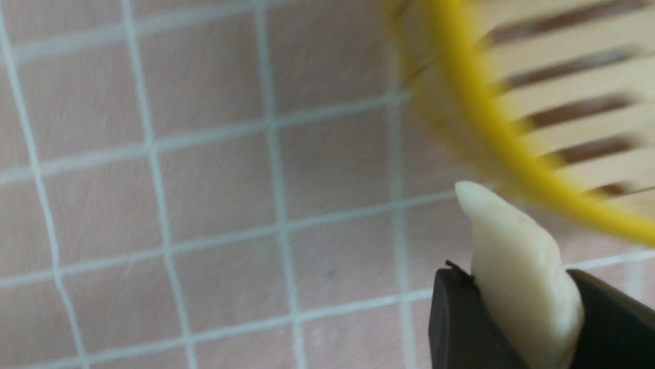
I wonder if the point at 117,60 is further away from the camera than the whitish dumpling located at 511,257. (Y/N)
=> Y
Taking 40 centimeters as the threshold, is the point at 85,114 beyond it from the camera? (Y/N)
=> N
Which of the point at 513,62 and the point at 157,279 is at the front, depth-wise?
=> the point at 513,62
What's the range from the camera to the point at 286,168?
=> 18.2 centimeters
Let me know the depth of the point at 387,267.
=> 19.2 centimeters
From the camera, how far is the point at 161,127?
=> 17.8 centimeters
